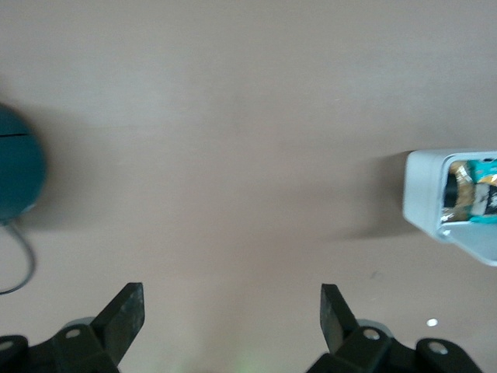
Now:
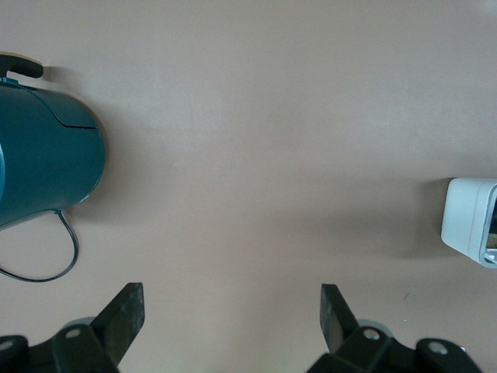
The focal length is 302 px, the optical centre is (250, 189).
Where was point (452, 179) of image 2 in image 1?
[410, 152]
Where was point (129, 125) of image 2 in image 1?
[65, 127]
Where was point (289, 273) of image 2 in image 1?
[251, 263]
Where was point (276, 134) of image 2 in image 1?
[221, 122]
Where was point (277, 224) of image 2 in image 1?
[233, 215]
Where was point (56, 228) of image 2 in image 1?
[7, 240]
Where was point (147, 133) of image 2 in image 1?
[85, 133]
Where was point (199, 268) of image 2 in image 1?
[159, 266]
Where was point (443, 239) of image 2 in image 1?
[404, 216]
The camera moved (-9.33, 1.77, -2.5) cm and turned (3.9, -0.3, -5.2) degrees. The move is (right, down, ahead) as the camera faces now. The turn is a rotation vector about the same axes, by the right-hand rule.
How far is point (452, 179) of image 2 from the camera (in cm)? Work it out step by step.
Same point in image 1: (410, 152)
Lens distortion: small
Without the rotation = (410, 152) rotated by (-3.9, 0.3, 5.2) degrees = (413, 187)
Shift in x = 413 - 452 = -39 px
Pixels from centre = 413 - 250 = 163 px
Depth = (focal length · move right - pixels from centre · move ahead) / shift = (302 · (-9.33) - 163 · (-2.5)) / (-39) = (-2817.66 - (-407.5)) / (-39) = -2410.16 / (-39) = 61.8 cm
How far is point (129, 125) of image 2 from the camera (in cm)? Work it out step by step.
Same point in image 1: (65, 127)
Lens distortion: small
Without the rotation = (65, 127) rotated by (-3.9, 0.3, 5.2) degrees = (75, 132)
Shift in x = 75 - 129 = -54 px
Pixels from centre = 75 - 250 = -175 px
Depth = (focal length · move right - pixels from centre · move ahead) / shift = (302 · (-9.33) - (-175) · (-2.5)) / (-54) = (-2817.66 - 437.5) / (-54) = -3255.16 / (-54) = 60.3 cm
